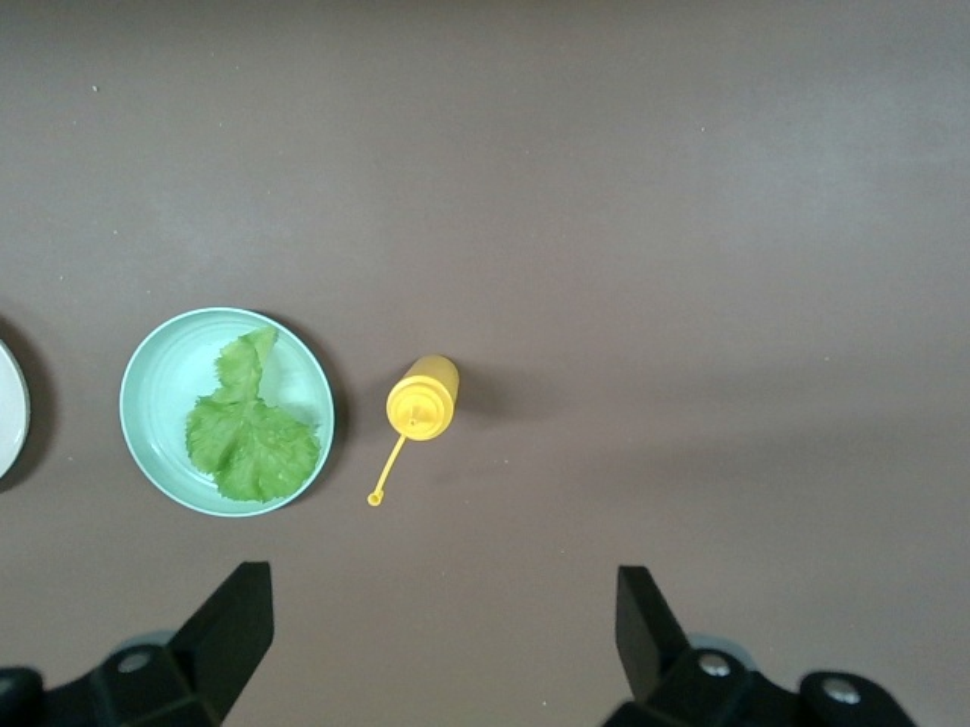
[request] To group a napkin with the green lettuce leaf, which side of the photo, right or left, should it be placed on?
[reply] left
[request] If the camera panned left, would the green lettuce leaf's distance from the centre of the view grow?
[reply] no
